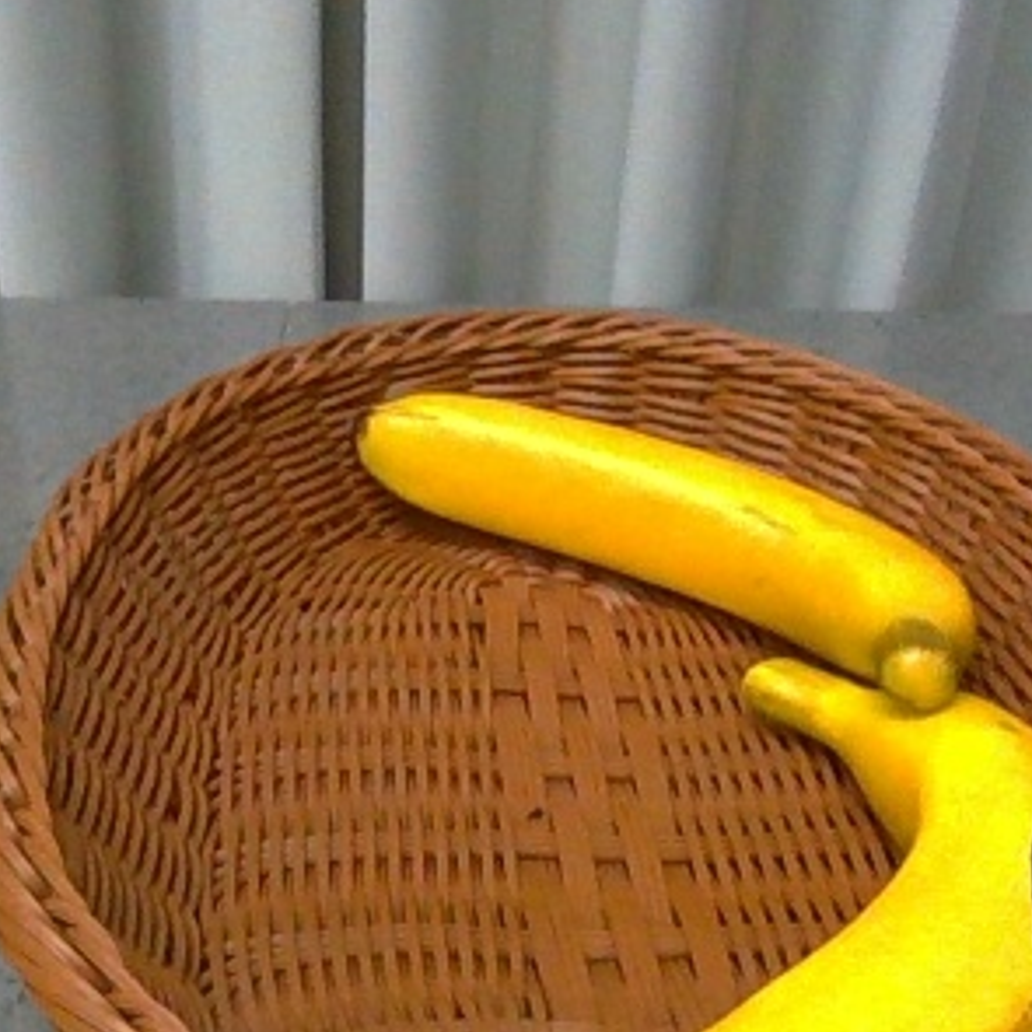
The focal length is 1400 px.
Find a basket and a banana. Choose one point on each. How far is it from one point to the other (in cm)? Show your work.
Basket: at (386, 820), depth ≈ 32.5 cm
Banana: at (757, 547), depth ≈ 36.5 cm
Difference in the image plane ≈ 11.8 cm
Depth difference = 36.5 - 32.5 = 4.0 cm
Straight-line distance = √(difference in the image plane² + depth difference²) = √(11.8² + 4.0²) = 12.5 cm
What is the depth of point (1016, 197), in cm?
64.7
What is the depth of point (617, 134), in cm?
63.4
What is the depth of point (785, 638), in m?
0.39
